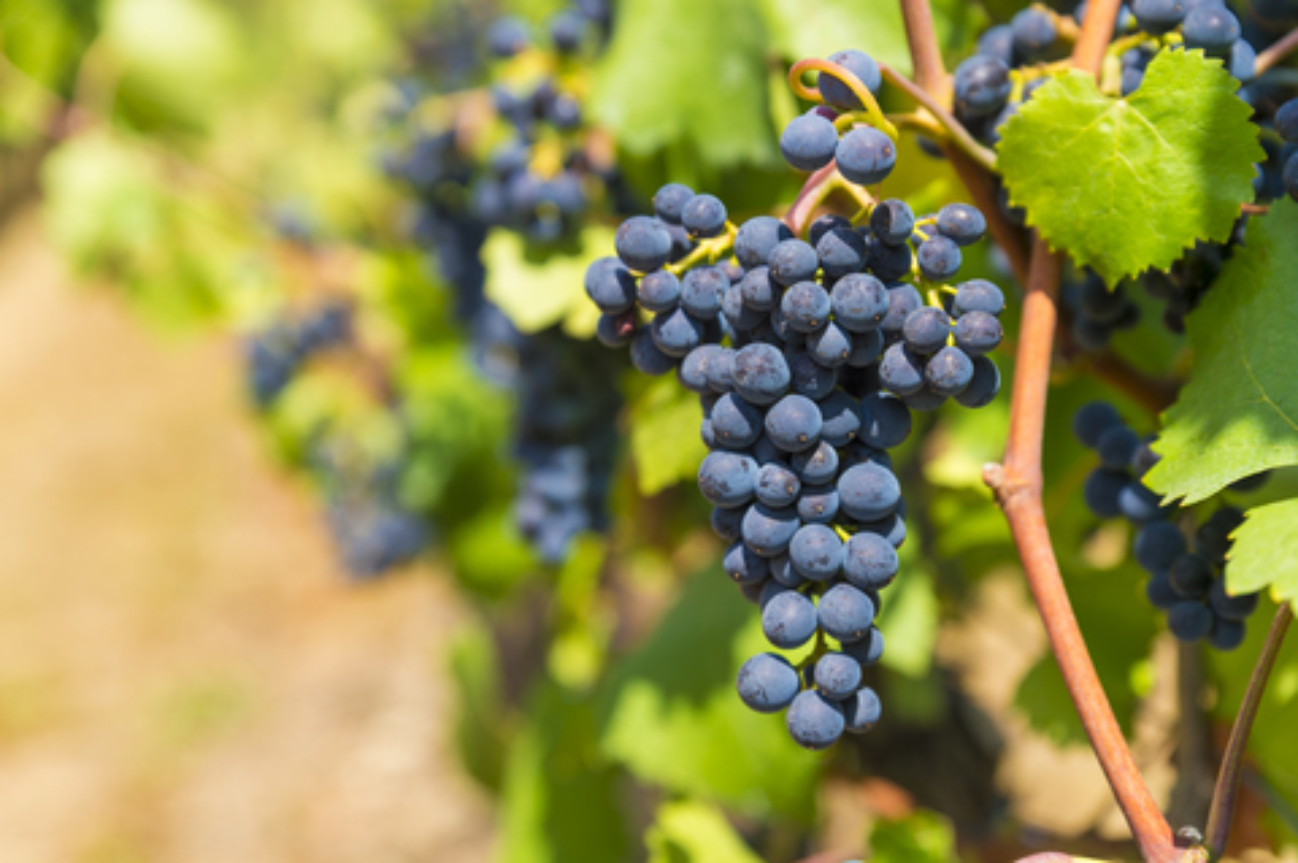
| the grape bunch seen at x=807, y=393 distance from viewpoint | 354 mm |
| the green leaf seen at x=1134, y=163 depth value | 367 mm |
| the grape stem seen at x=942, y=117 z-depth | 371 mm |
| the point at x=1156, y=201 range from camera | 366 mm |
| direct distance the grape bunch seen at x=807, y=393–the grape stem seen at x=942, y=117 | 82 mm |
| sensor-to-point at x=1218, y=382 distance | 371 mm |
